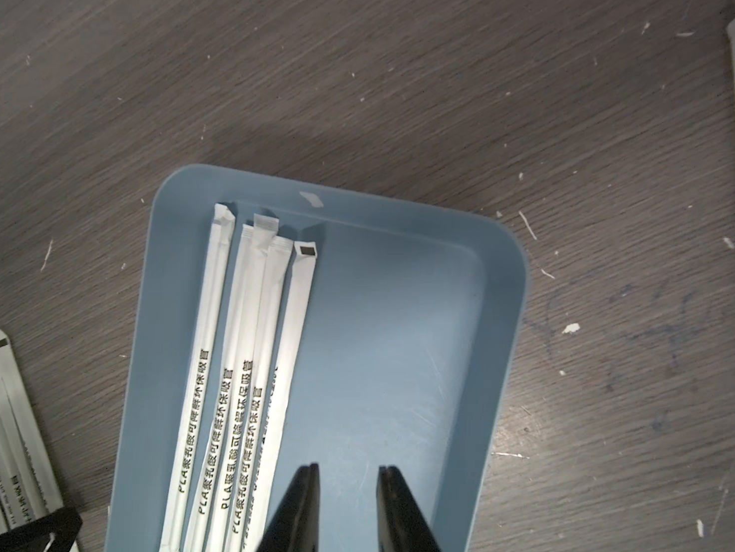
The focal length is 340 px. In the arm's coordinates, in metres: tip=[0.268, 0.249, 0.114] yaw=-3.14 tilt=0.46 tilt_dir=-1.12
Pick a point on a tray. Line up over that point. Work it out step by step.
Tray: at (413, 316)
Where the gripper would land: (396, 376)
Offset right in the image ≈ 0.008 m
Offset up in the image ≈ 0.033 m
Image right, in the arm's axes = (cos(yaw), sin(yaw)) = (cos(-3.14), sin(-3.14)) = (-1.000, -0.002)
Image up, in the arm's axes = (-sin(yaw), cos(yaw)) = (0.002, -1.000)
Move = offset right × image right + offset up × image up = 0.008 × (-1.000, -0.002) + 0.033 × (0.002, -1.000) = (-0.008, -0.033) m
Target = tip + move = (0.268, 0.249) + (-0.008, -0.033) = (0.260, 0.216) m
Length of the move = √((-0.008)² + (-0.033)²) = 0.034 m
Already lined up (within 0.02 m)? 0.034 ≥ 0.02, so no
